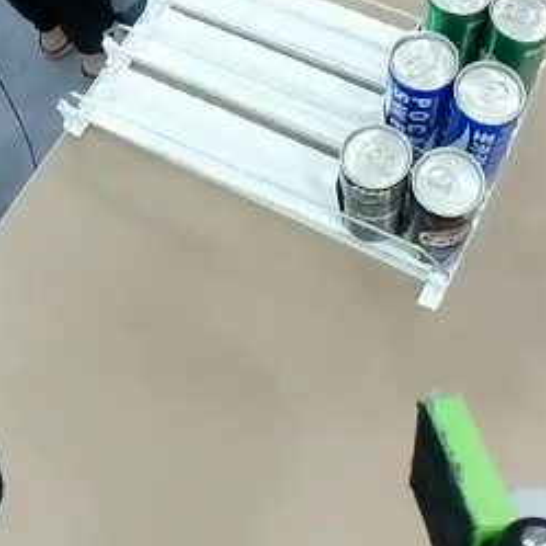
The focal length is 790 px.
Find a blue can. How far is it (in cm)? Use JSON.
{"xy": [426, 55], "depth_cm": 55.8}
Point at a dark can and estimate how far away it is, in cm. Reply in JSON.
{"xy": [450, 180], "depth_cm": 53.4}
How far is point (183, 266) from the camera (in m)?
0.672
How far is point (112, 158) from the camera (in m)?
0.726
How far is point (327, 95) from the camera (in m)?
0.711
